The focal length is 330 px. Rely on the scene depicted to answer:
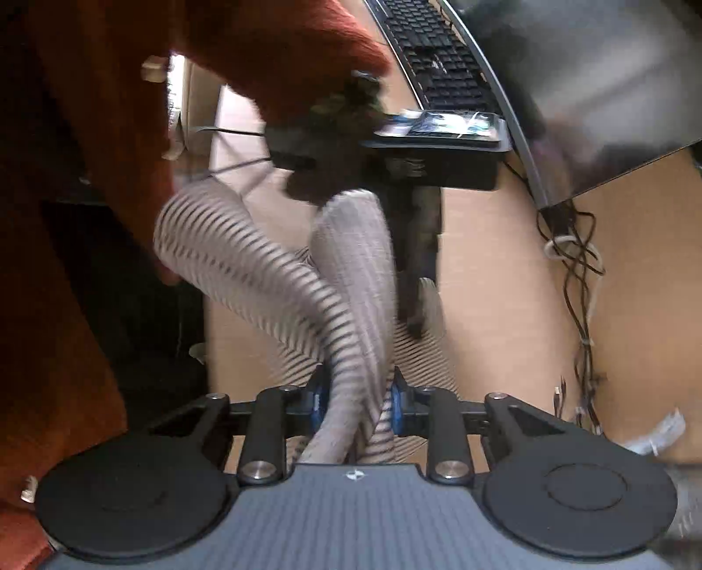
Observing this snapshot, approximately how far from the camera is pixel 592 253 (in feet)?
1.345

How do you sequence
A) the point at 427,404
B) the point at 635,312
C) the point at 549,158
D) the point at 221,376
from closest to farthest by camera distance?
the point at 427,404 → the point at 221,376 → the point at 549,158 → the point at 635,312

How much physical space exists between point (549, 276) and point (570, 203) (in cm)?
14.1

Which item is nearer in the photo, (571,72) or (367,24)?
(571,72)

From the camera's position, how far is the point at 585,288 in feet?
1.503

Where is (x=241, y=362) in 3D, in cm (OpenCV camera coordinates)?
(-9.9, 5.5, 26.1)

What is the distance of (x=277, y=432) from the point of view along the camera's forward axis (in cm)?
7.3

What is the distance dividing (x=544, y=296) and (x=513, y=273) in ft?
0.244

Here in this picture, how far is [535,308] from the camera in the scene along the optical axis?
412 millimetres

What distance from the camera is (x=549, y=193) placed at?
32.8 cm

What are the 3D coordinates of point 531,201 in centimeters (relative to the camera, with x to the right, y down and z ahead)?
(28.2, -15.5, 45.9)

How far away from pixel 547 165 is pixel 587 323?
289 mm

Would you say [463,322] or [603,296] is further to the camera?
[603,296]

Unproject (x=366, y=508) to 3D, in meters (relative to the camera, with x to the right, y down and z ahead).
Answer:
(0.001, 0.035, 0.046)

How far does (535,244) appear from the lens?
440mm

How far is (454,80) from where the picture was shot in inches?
15.56

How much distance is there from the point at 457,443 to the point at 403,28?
580 millimetres

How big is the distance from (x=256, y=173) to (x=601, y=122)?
0.384m

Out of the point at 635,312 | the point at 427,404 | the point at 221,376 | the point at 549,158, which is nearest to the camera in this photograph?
the point at 427,404

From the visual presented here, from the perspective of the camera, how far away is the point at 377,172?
18.7 centimetres

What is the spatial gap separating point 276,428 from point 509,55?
1.700 feet

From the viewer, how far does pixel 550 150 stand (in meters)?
0.318

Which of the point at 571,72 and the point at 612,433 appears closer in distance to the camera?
the point at 571,72
